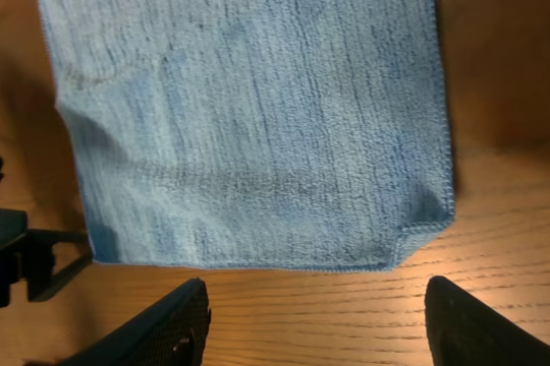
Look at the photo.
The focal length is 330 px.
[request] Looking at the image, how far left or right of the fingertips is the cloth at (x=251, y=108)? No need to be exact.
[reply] It comes to 4 centimetres to the left.
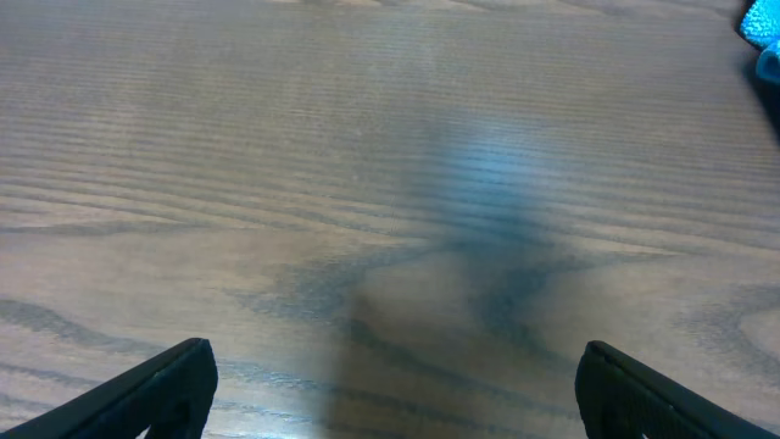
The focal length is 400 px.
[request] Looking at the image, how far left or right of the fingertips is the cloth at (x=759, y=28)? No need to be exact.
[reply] It comes to 24 centimetres to the right.
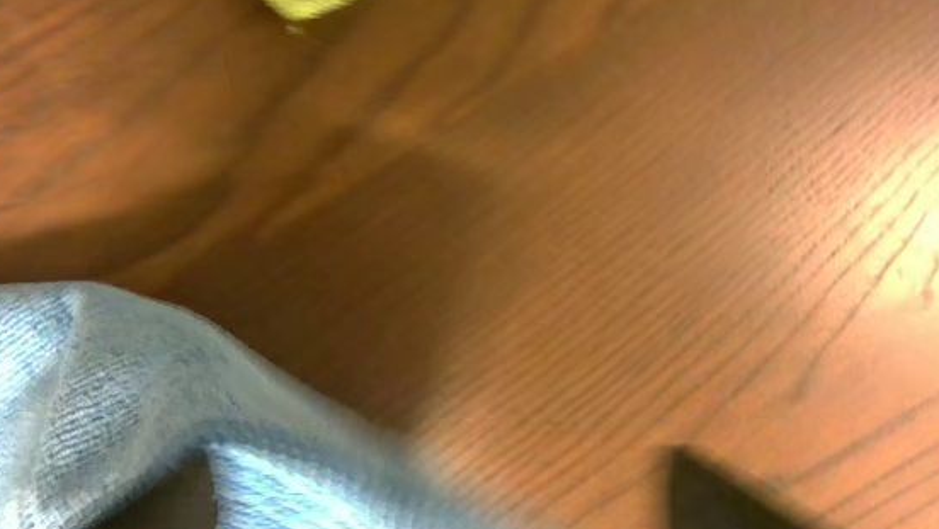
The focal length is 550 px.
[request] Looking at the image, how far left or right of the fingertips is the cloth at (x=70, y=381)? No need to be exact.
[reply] It comes to 10 centimetres to the left.
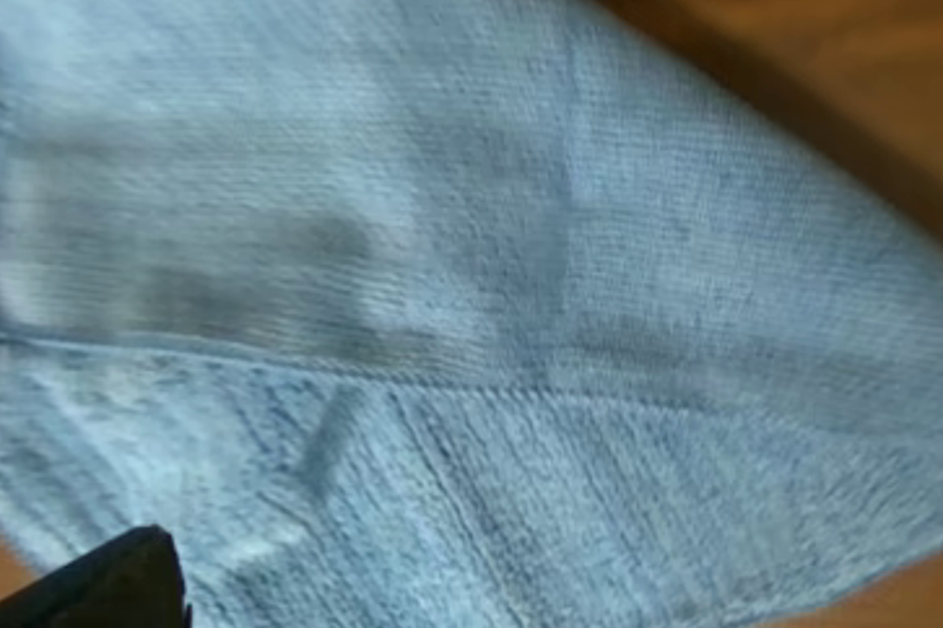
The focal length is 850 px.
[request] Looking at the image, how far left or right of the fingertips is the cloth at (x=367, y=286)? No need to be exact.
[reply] It comes to 4 centimetres to the left.
